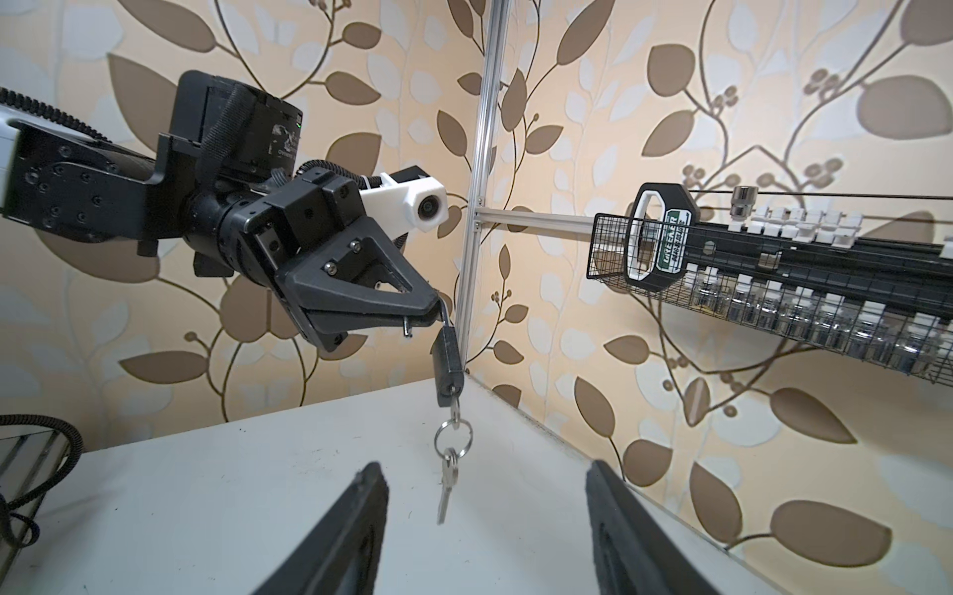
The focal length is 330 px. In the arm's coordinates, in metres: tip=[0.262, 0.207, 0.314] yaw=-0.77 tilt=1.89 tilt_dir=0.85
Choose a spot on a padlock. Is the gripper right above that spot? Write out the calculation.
Padlock: at (447, 361)
Spot straight below the gripper: below the image
Offset right in the image ≈ -0.020 m
Offset up in the image ≈ 0.081 m
Image right, in the arm's axes = (cos(yaw), sin(yaw)) = (cos(-0.77), sin(-0.77)) = (0.718, -0.696)
Image up, in the arm's axes = (-sin(yaw), cos(yaw)) = (0.696, 0.718)
Move = offset right × image right + offset up × image up = -0.020 × (0.718, -0.696) + 0.081 × (0.696, 0.718) = (0.042, 0.072) m
Goal = tip + move = (0.262, 0.207) + (0.042, 0.072) = (0.304, 0.279) m
Distance to move = √(0.042² + 0.072²) = 0.083 m
Lined up (within 0.02 m)? 0.083 ≥ 0.02, so no
